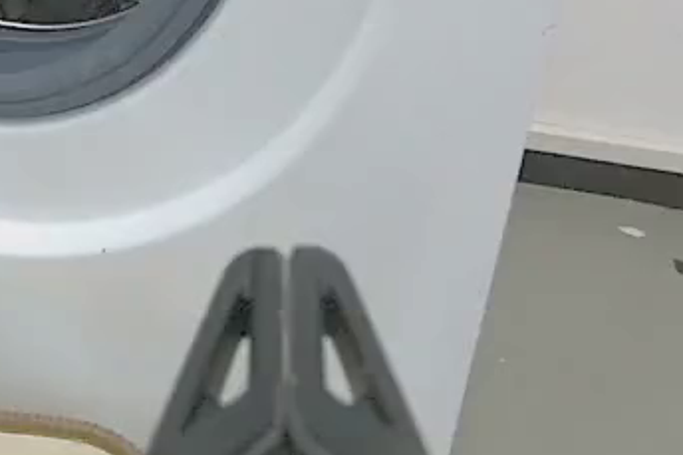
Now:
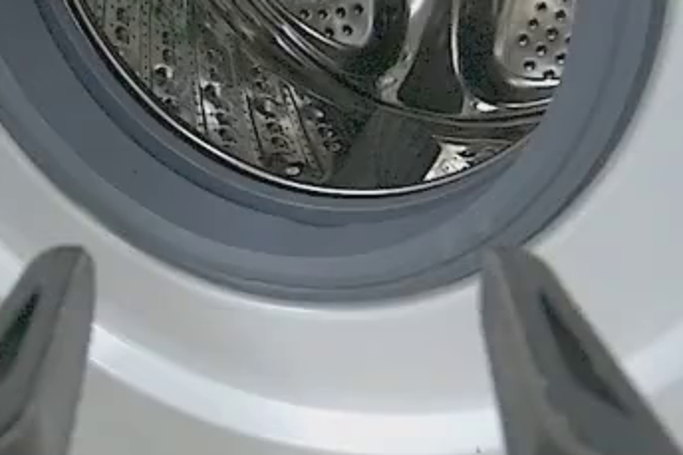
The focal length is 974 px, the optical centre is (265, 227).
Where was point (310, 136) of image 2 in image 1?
out of view
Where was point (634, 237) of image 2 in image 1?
[230, 76]
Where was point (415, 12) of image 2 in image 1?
out of view
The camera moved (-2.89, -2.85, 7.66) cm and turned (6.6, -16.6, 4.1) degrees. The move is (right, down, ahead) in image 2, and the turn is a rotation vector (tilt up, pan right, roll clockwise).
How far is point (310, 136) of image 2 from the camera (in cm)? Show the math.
Same point in image 1: out of view, so can't triangulate
Depth ≈ 76.7 cm
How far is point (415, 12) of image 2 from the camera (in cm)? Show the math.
Same point in image 1: out of view, so can't triangulate
Depth ≈ 78.2 cm
